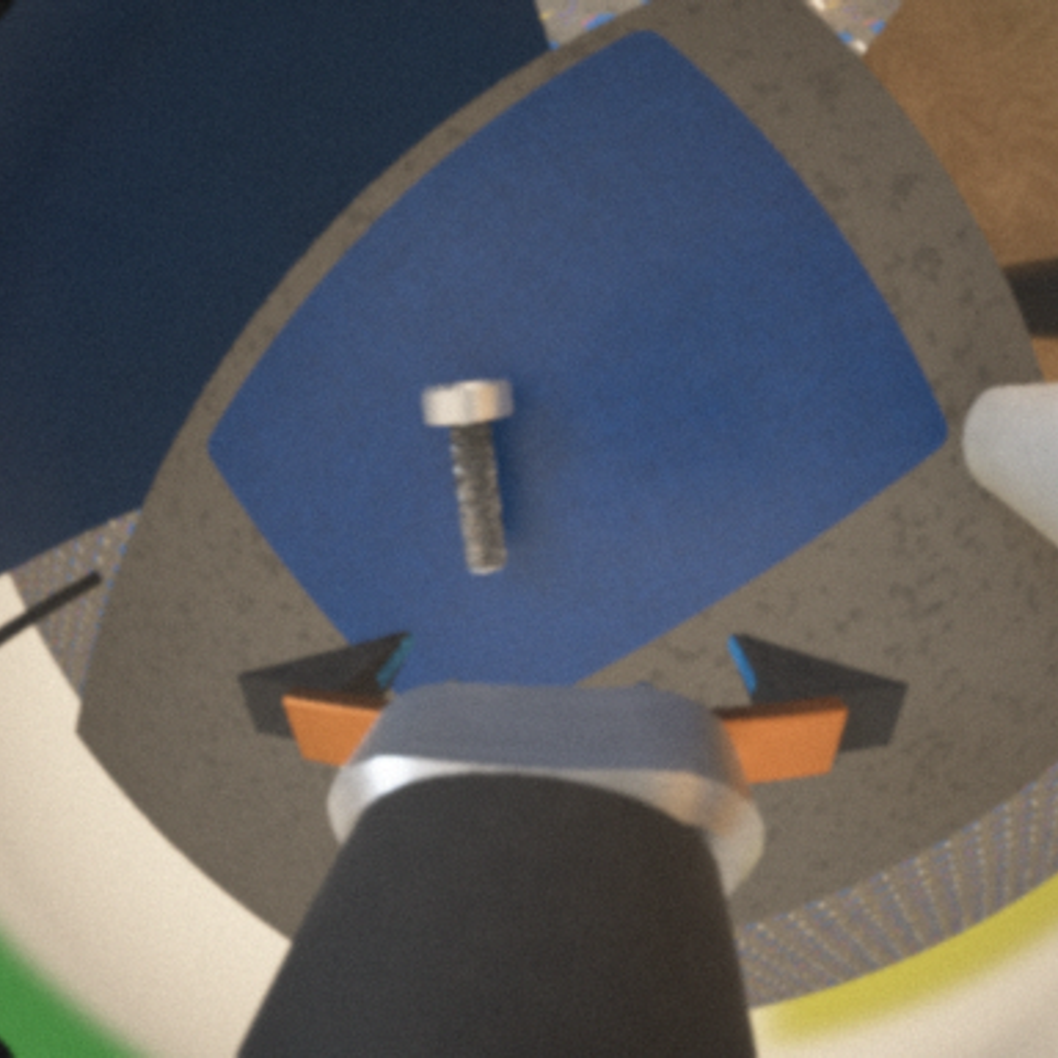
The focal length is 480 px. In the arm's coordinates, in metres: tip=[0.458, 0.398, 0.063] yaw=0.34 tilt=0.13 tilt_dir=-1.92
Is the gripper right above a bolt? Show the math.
Bolt: at (475, 464)
Going straight down, the gripper lands at: (599, 527)
Gap right in the picture ≈ -0.049 m
Gap up in the picture ≈ 0.035 m
Picture right, in the arm's axes = (cos(yaw), sin(yaw)) = (cos(0.34), sin(0.34)) = (0.943, 0.333)
Picture up, in the arm's axes = (-sin(yaw), cos(yaw)) = (-0.333, 0.943)
Move = gap right × picture right + gap up × picture up = -0.049 × (0.943, 0.333) + 0.035 × (-0.333, 0.943) = (-0.058, 0.017) m
Target = tip + move = (0.458, 0.398) + (-0.058, 0.017) = (0.400, 0.415) m
Length of the move = √((-0.058)² + 0.017²) = 0.060 m
Lined up (within 0.02 m)? 0.060 ≥ 0.02, so no
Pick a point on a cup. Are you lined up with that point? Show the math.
Cup: at (1042, 458)
Going straight down, the gripper lands at: (599, 527)
Gap right in the picture ≈ 0.178 m
Gap up in the picture ≈ 0.055 m
Picture right, in the arm's axes = (cos(yaw), sin(yaw)) = (cos(0.34), sin(0.34)) = (0.943, 0.333)
Picture up, in the arm's axes = (-sin(yaw), cos(yaw)) = (-0.333, 0.943)
Move = gap right × picture right + gap up × picture up = 0.178 × (0.943, 0.333) + 0.055 × (-0.333, 0.943) = (0.150, 0.111) m
Target = tip + move = (0.458, 0.398) + (0.150, 0.111) = (0.608, 0.509) m
Length of the move = √(0.150² + 0.111²) = 0.187 m
Lined up (within 0.02 m)? 0.187 ≥ 0.02, so no
